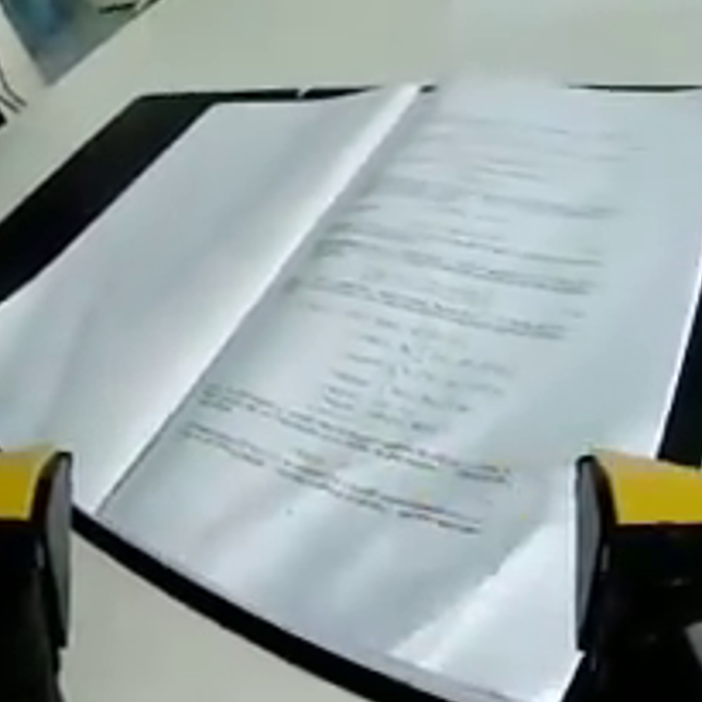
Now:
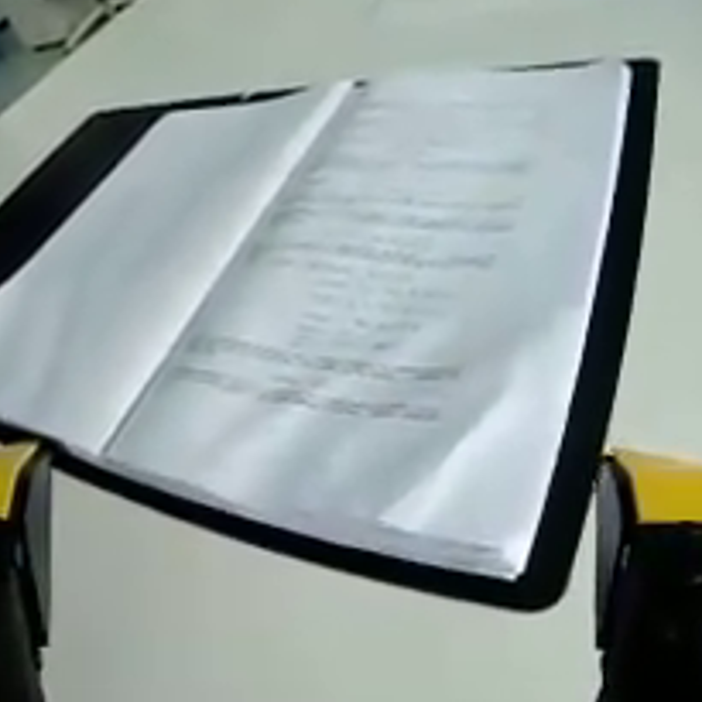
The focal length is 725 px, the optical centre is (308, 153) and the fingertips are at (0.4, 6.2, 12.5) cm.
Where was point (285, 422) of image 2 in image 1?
[303, 509]
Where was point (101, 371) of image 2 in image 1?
[106, 412]
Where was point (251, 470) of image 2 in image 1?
[260, 563]
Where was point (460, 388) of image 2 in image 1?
[508, 495]
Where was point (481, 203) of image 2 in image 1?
[554, 255]
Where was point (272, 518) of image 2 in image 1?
[281, 622]
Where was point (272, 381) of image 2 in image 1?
[292, 455]
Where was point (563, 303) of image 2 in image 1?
[641, 390]
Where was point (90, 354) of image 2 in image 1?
[97, 390]
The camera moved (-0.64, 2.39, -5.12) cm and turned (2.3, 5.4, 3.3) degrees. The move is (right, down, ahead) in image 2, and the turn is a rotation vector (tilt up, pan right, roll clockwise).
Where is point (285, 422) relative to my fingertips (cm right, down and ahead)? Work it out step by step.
Match in image 1: (303, 509)
Lens distortion: too large to triangulate
Depth ≈ 26.7 cm
Right of the camera ≈ -0.9 cm
Down from the camera ≈ 10.5 cm
From the fingertips = (right, down, depth) − fingertips = (-0.9, 10.5, 26.7) − (0.4, 6.2, 12.5) = (-1.3, 4.3, 14.2) cm
If I closed now, would that point be between the fingertips? no
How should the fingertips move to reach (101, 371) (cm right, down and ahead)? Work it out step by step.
Match in image 1: (106, 412)
Lens distortion: large, but it has little effect on this depth
Corrected for the turn = (106, 412) rotated by (-2.3, -5.4, -3.3) degrees = (43, 468)
Parallax in y = 468 − 371 = 97 px
Pixels from centre = 468 − 153 = 315 px
Depth = (focal length × move down − pixels from centre × move ahead) ÷ parallax = (725 × 2.39 − 315 × (-5.12)) ÷ 97 = (1732.75 − (-1612.8)) ÷ 97 = 3345.55 ÷ 97 = 34.5 cm
Right of the camera ≈ -10.5 cm
Down from the camera ≈ 11.0 cm
From the fingertips = (right, down, depth) − fingertips = (-10.5, 11.0, 34.5) − (0.4, 6.2, 12.5) = (-10.9, 4.8, 22.0) cm
If I closed now, would that point be between the fingertips? no
